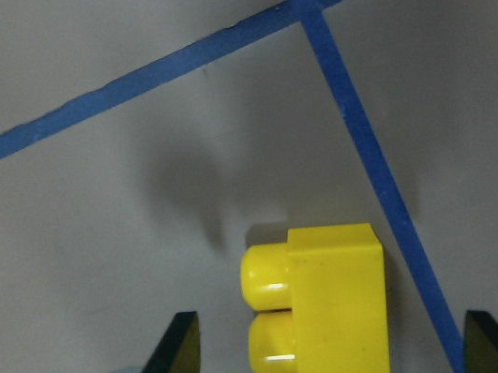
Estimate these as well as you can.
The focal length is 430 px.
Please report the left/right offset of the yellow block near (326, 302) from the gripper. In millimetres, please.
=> left 2
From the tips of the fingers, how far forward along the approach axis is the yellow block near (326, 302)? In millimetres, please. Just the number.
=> 9
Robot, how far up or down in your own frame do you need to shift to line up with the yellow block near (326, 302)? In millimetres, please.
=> up 2
